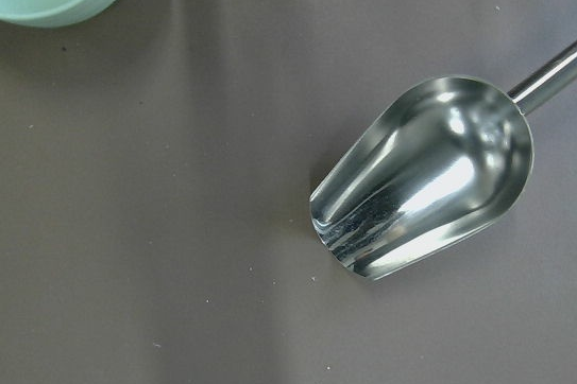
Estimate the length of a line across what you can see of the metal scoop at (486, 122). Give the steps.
Real span ≈ 7.6 cm
Endpoints: (441, 77), (531, 167)
Span in pixels = √((531 - 441)² + (167 - 77)²) = 127 px
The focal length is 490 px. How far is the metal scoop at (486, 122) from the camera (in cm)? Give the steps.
Depth = focal length × real span / span in pixels = 490 × 7.6 / 127 = 29.3 cm
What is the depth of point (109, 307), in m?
0.341
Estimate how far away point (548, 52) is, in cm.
33.5
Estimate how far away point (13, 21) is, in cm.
28.9
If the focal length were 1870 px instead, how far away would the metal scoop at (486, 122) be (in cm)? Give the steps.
Depth = focal length × real span / span in pixels = 1870 × 7.6 / 127 = 111.9 cm
